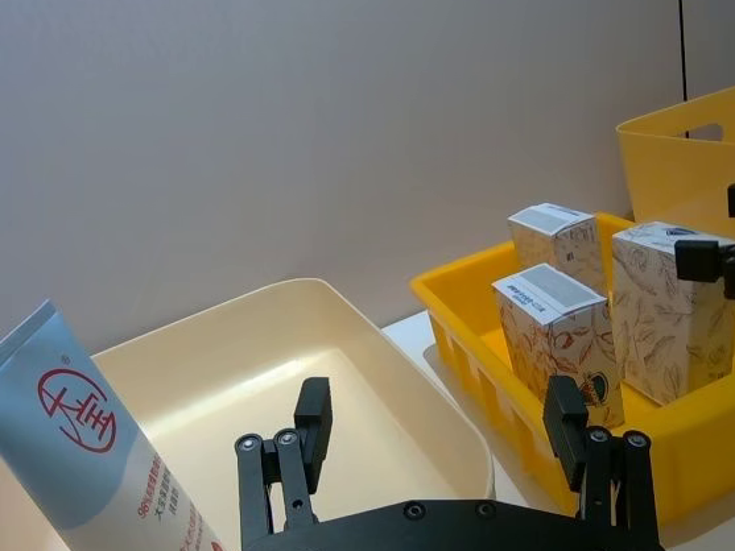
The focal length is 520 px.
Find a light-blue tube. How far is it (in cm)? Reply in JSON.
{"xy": [91, 452], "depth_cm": 19.4}
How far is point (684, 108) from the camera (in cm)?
53.0
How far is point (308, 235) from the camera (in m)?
0.461
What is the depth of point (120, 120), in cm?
38.2
